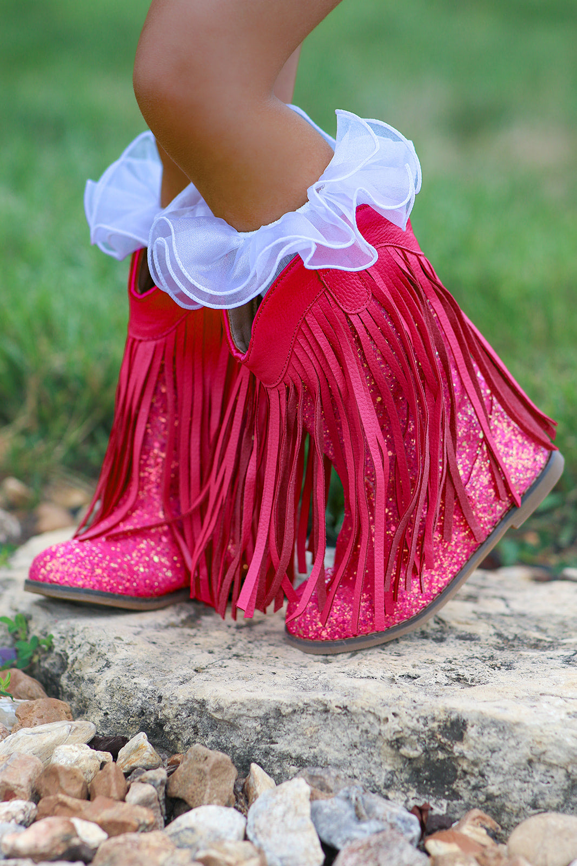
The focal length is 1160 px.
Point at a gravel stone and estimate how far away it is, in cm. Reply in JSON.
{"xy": [360, 818], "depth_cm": 51.2}
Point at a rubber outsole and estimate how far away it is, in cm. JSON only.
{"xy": [458, 578], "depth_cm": 61.1}
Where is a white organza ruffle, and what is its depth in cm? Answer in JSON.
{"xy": [301, 231], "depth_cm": 53.2}
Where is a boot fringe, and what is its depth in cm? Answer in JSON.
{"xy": [344, 419], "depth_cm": 58.3}
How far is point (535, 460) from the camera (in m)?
0.632
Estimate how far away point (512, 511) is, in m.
0.623
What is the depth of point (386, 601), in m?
0.598
